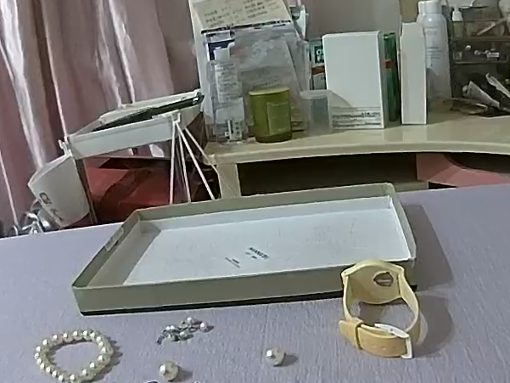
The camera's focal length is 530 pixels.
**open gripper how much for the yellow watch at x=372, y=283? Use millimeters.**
60 millimeters

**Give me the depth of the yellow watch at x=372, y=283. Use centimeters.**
39.1 centimeters

